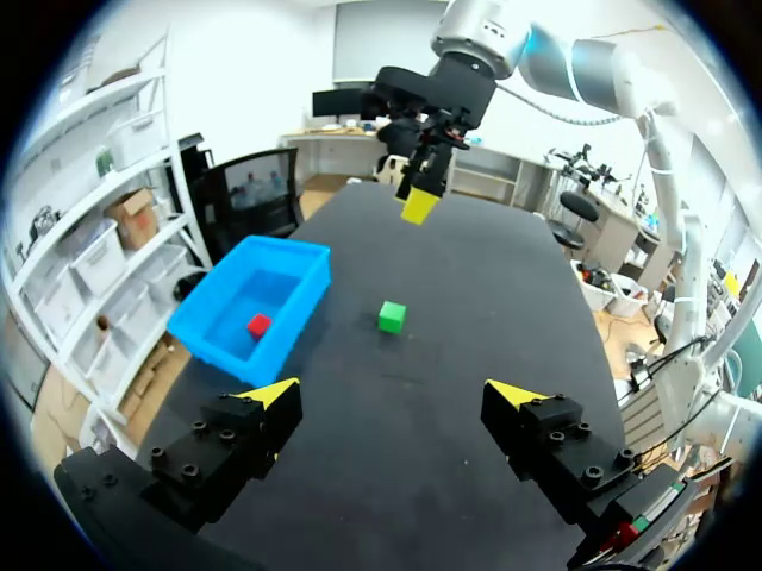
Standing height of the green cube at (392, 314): 3.0 cm
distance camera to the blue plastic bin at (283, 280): 41.6 cm
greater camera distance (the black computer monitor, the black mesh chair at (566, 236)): The black computer monitor
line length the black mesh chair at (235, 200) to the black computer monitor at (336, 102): 239.7 cm
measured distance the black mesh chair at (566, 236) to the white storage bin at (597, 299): 53.3 cm
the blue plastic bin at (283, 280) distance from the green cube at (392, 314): 21.2 cm
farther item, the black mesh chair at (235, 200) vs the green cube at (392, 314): The black mesh chair
